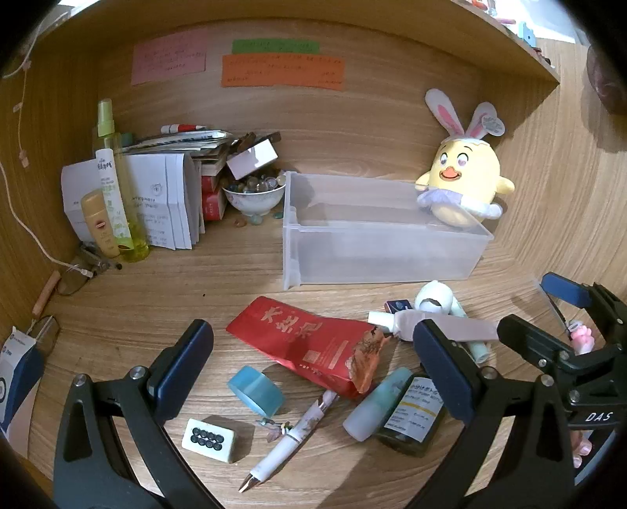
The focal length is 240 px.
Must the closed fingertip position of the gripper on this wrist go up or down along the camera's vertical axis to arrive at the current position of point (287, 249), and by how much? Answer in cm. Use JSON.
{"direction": "up", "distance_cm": 3.8}

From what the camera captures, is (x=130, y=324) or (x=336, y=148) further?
(x=336, y=148)

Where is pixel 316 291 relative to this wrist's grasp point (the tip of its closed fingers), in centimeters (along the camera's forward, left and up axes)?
(12.6, -0.4, -0.7)

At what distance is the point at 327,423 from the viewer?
0.469 feet

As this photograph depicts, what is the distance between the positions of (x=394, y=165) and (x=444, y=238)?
10.70 inches

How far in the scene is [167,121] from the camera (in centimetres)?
32.0

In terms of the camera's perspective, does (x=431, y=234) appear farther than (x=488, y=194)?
No

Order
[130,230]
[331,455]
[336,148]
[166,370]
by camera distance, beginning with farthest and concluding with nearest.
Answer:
[336,148] → [130,230] → [331,455] → [166,370]

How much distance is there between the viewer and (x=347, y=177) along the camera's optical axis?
0.346m

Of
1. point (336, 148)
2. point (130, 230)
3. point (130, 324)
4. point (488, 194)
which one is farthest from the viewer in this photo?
point (336, 148)

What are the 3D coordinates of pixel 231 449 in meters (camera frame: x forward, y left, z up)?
(0.108, 0.052, -0.125)

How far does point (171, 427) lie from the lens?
0.397 ft

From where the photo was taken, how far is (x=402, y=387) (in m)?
0.144

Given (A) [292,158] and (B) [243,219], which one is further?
(A) [292,158]

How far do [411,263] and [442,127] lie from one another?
0.356 m

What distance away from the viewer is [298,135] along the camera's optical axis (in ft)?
1.279

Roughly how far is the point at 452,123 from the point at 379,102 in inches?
6.01

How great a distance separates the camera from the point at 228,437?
0.375 feet

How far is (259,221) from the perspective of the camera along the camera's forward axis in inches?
14.20

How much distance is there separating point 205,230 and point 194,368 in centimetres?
29.7

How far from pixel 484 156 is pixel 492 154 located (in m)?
0.023

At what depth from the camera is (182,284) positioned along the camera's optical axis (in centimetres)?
24.6

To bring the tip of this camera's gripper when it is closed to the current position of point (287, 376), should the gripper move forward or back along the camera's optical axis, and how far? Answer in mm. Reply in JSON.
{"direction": "forward", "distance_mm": 45}

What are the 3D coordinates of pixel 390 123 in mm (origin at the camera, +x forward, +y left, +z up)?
(398, -148, 248)

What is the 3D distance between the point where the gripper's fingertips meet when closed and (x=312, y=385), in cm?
8.0

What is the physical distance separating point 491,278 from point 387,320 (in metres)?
0.227

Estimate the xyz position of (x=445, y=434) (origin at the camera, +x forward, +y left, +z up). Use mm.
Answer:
(128, -104, -143)
